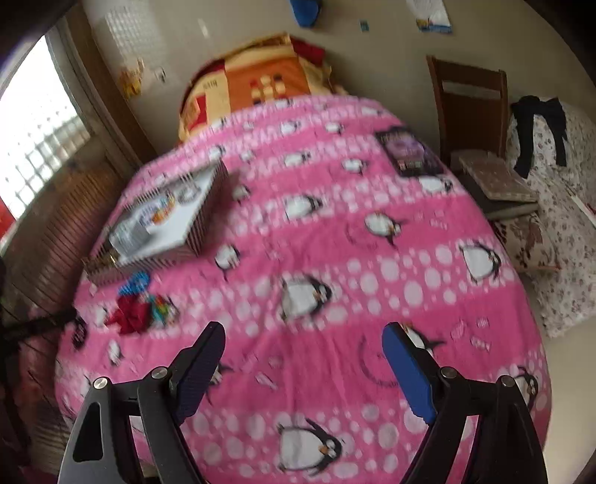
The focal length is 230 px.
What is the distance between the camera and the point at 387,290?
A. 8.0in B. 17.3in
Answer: A
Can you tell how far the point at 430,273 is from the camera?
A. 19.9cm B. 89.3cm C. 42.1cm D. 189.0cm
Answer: A
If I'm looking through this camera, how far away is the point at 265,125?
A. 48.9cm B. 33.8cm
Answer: A
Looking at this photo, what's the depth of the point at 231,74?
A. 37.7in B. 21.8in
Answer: B
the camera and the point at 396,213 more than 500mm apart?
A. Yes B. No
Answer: B
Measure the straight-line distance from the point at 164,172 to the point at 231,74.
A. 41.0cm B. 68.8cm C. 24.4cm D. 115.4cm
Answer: A
